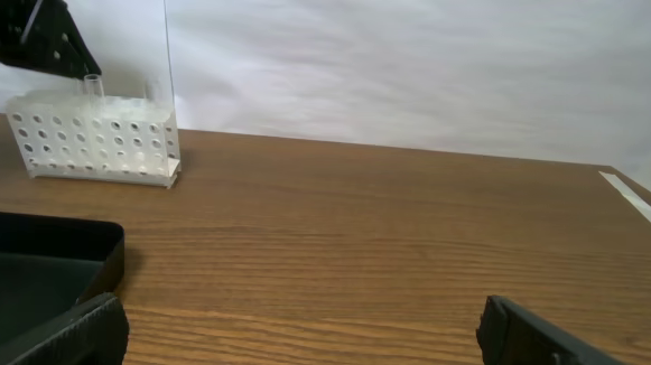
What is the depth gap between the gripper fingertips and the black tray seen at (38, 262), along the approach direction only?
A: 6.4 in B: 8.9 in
A
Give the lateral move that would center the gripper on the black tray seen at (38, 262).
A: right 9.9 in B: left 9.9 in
B
